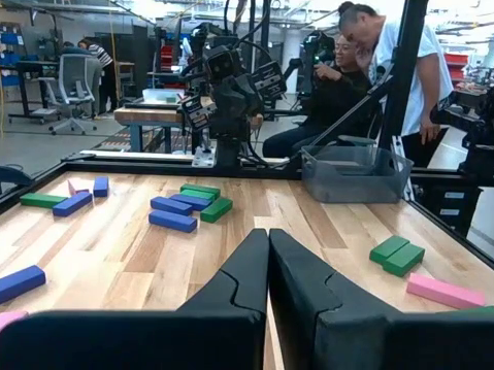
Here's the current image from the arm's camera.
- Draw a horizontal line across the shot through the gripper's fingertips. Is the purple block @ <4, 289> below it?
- Yes.
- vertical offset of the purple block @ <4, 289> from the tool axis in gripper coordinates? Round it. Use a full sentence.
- The gripper's vertical error to the purple block @ <4, 289>, expressed in its own frame, is 16 cm down.
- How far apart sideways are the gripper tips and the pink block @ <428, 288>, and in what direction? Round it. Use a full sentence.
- The lateral offset of the pink block @ <428, 288> from the gripper fingertips is 21 cm to the right.
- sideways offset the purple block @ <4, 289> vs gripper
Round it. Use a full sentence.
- Relative to the jaws, the side-to-side position of the purple block @ <4, 289> is 26 cm to the left.
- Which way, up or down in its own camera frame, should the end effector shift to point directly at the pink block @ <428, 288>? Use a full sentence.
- In the wrist camera image, pointing straight at the pink block @ <428, 288> requires the gripper to move down.
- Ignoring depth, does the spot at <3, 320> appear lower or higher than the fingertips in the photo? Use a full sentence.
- The spot at <3, 320> is lower in the photo.
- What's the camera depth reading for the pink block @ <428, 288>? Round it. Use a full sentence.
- Measured from the camera, the pink block @ <428, 288> is 38 cm away.
